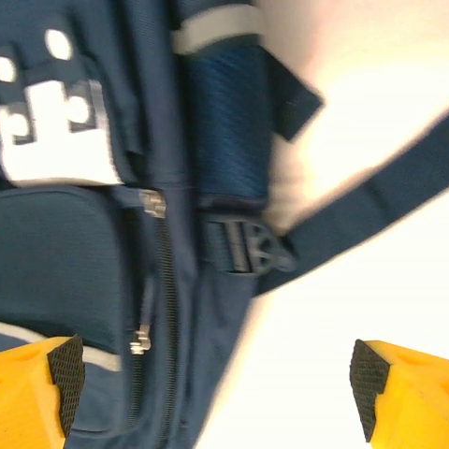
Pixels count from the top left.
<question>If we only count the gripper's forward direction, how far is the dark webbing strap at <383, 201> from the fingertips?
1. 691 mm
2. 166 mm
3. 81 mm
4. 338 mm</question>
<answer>3. 81 mm</answer>
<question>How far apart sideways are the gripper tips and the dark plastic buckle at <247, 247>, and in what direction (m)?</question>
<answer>0.014 m to the right.</answer>
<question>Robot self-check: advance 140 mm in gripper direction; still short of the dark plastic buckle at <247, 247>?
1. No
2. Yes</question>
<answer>1. No</answer>
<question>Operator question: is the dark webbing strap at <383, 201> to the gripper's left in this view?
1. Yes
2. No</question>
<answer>2. No</answer>
